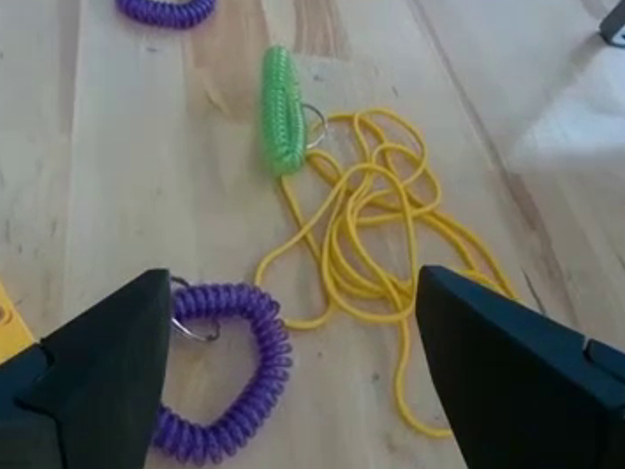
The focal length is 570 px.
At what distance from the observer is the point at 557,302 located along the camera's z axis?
0.781ft

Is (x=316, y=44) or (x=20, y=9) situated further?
(x=316, y=44)

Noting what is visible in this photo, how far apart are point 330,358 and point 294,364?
12mm

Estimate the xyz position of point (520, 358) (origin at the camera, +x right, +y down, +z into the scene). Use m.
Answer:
(0.027, 0.016, 0.078)

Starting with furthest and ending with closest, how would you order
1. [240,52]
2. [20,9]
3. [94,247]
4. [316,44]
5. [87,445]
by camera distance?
1. [316,44]
2. [240,52]
3. [20,9]
4. [94,247]
5. [87,445]

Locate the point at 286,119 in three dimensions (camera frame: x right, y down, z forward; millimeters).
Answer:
(-10, -44, 216)

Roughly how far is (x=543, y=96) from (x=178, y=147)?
210mm

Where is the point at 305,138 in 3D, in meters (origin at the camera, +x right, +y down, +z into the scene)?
(-0.003, -0.038, 0.230)

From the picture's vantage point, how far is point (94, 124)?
0.204 m

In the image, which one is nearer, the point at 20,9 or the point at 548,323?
the point at 548,323

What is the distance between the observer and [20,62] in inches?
8.17

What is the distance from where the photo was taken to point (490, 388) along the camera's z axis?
0.086 m

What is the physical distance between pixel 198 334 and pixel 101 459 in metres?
0.106

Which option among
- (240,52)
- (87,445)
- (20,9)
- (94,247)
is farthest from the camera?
(240,52)

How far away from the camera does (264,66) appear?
224mm

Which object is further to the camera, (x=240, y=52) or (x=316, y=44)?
(x=316, y=44)

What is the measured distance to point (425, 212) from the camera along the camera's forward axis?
0.235 m

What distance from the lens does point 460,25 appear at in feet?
1.094

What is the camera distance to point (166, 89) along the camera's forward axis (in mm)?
227

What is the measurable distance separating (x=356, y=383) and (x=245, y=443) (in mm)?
43

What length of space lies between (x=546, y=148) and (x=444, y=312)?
0.223 meters

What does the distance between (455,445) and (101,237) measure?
5.12 inches

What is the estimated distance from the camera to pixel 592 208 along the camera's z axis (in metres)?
0.279
